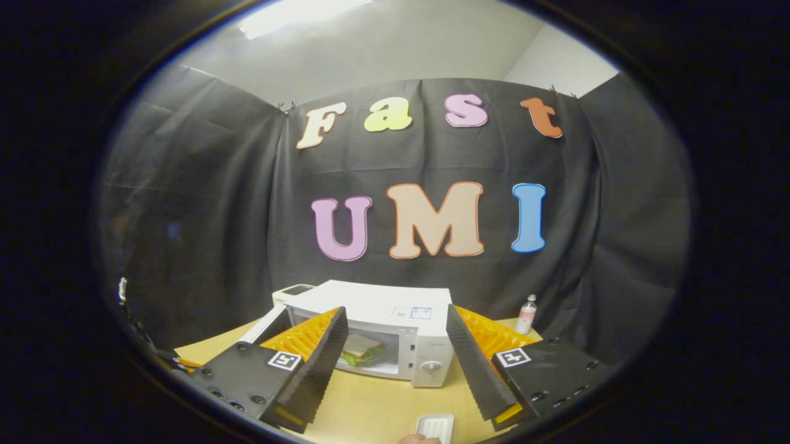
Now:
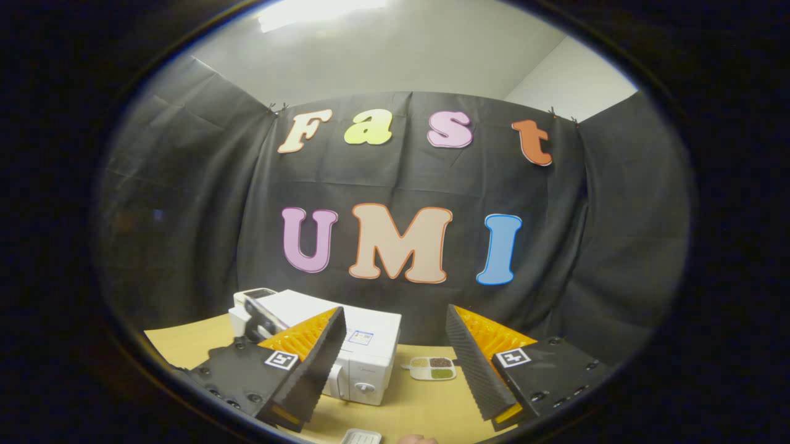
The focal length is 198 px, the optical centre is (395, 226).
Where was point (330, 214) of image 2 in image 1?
[364, 199]
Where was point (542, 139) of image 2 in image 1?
[550, 114]
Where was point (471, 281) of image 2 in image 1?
[507, 250]
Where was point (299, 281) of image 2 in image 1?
[336, 271]
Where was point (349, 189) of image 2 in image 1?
[379, 173]
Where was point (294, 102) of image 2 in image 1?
[303, 100]
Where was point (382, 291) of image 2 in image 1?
[425, 268]
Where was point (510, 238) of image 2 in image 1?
[537, 206]
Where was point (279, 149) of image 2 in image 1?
[297, 145]
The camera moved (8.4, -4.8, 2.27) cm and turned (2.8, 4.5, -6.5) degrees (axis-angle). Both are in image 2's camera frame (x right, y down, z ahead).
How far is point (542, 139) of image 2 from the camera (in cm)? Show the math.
Match in image 1: (550, 114)
Lens distortion: too large to triangulate
Depth ≈ 64.2 cm
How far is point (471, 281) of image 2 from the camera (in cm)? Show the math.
Match in image 1: (507, 250)
Lens distortion: too large to triangulate
Depth ≈ 69.0 cm
